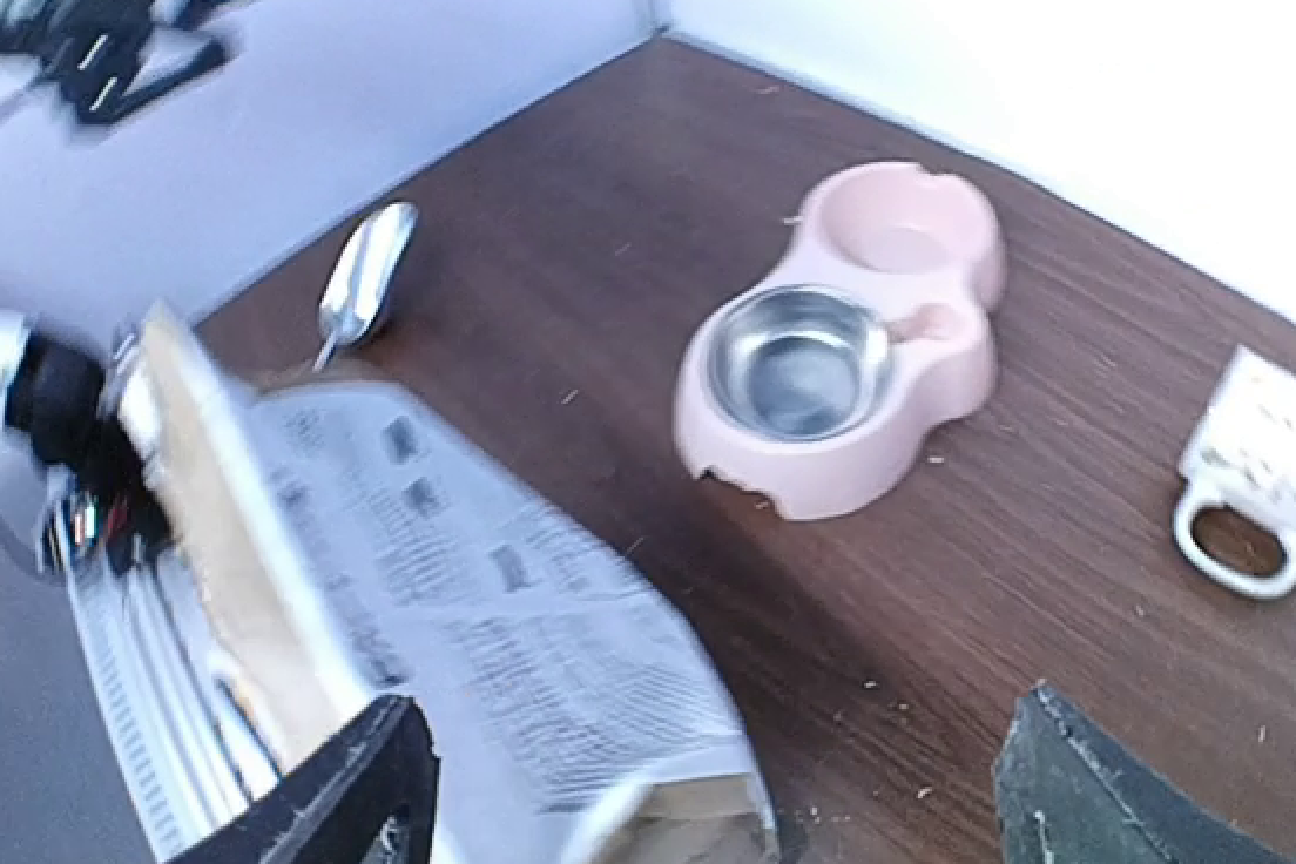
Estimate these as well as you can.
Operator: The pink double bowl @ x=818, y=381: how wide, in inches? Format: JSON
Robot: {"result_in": 6}
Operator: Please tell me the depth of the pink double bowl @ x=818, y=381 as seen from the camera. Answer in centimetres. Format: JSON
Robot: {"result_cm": 52}
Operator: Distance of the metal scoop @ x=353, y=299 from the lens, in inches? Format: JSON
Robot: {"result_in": 23}
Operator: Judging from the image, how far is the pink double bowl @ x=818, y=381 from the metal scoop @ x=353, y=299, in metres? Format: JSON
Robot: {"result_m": 0.37}
